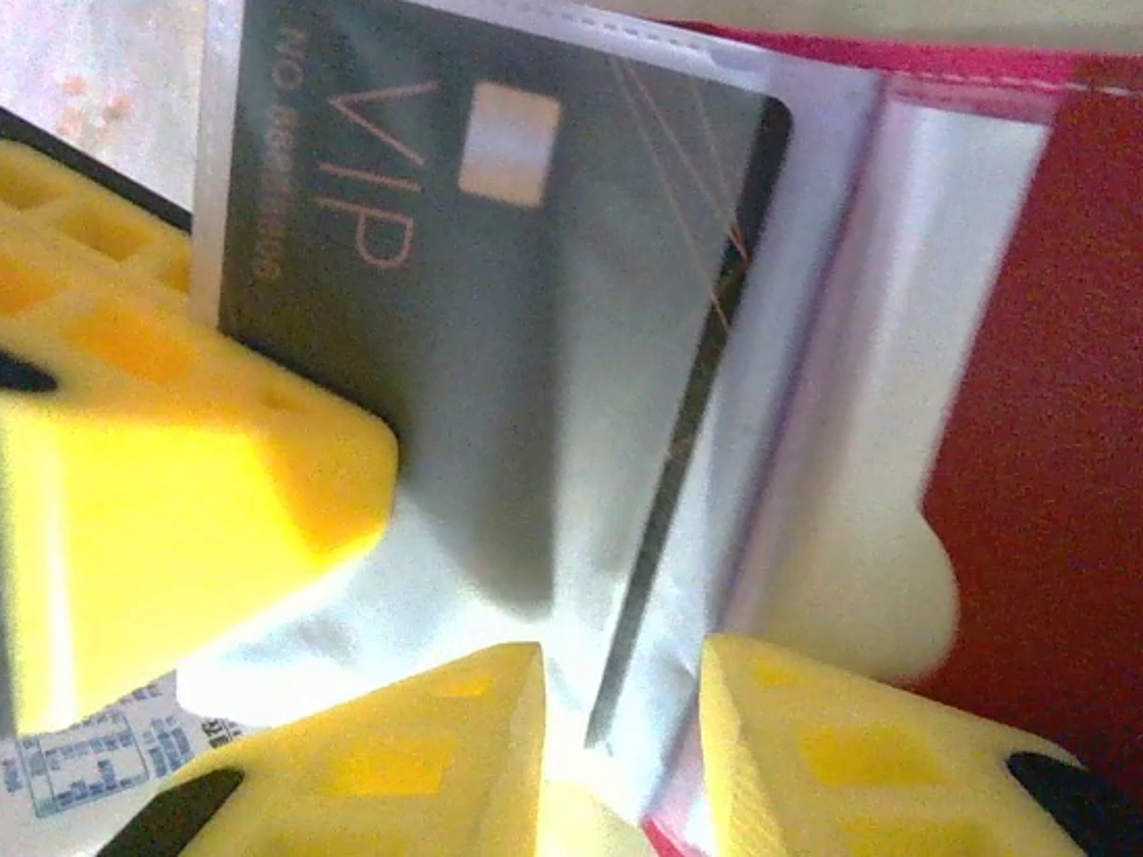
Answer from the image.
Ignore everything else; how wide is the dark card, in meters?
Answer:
about 0.057 m
